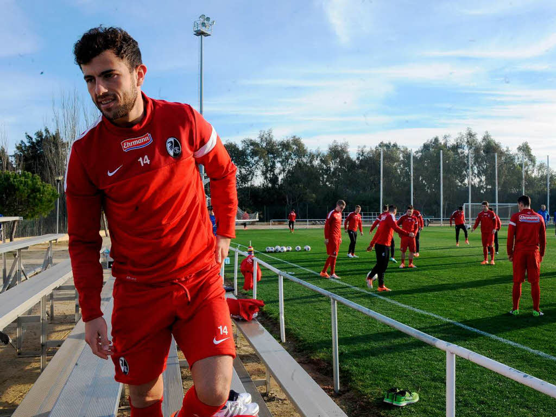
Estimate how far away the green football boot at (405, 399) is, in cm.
414.5
